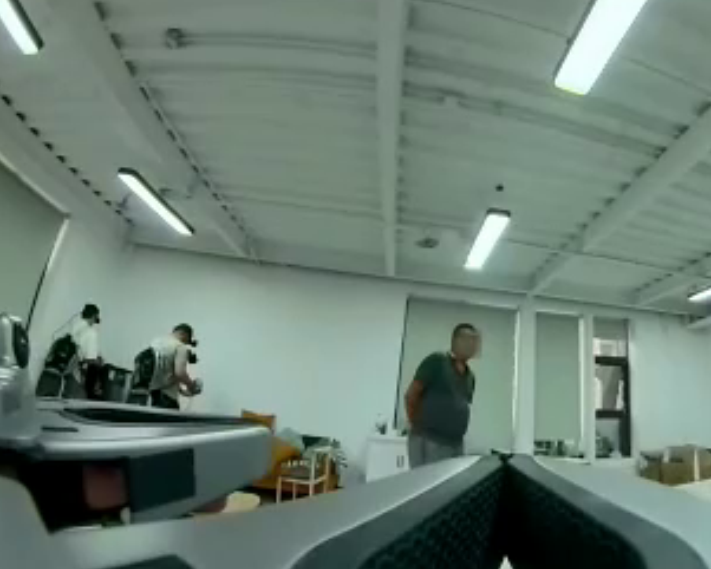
Seen from the camera, which is farther off, the point at (655, 3) or the point at (390, 423)?
A: the point at (655, 3) B: the point at (390, 423)
B
Estimate the distance from the camera to the point at (464, 112).
A: 309 cm B: 207 cm
B
Find the distance between the point at (320, 345) and the camera.
A: 278 cm B: 473 cm
B
Given the point at (294, 260) and the point at (705, 253), return the one closer to the camera.
A: the point at (294, 260) B: the point at (705, 253)
B
Can you measure the point at (390, 423) to the point at (464, 112)?
A: 343 cm B: 633 cm C: 1171 cm
A
Depth estimate for the point at (612, 218), please.
A: 240 cm B: 54 cm C: 114 cm D: 25 cm
A
